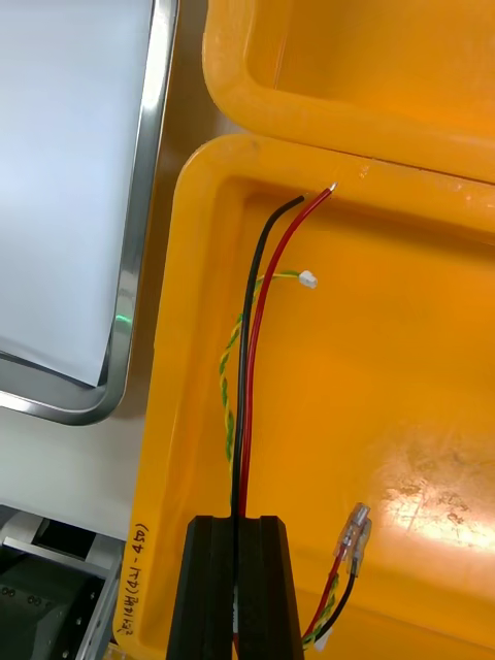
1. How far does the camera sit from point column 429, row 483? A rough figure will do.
25 cm.
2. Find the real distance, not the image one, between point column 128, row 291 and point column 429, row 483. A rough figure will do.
22 cm.
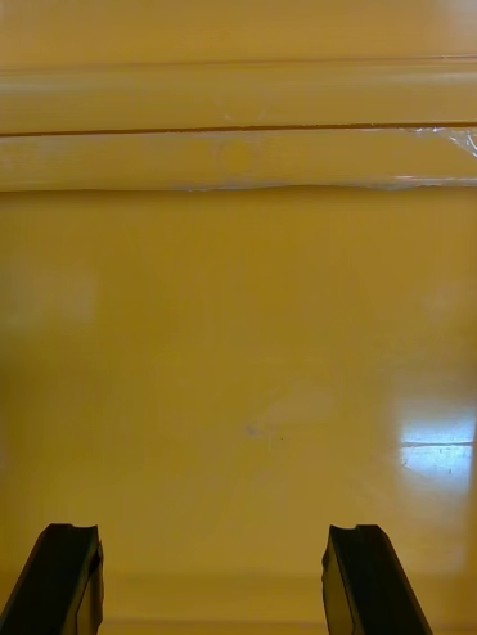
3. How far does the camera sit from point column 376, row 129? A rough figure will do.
14 cm.
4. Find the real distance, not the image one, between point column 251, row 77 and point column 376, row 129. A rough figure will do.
4 cm.
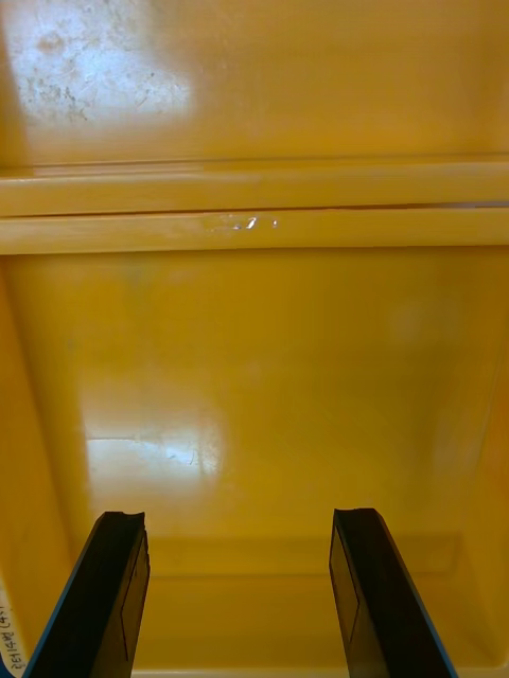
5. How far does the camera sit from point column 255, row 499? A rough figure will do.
30 cm.
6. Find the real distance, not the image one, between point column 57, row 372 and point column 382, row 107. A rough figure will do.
24 cm.
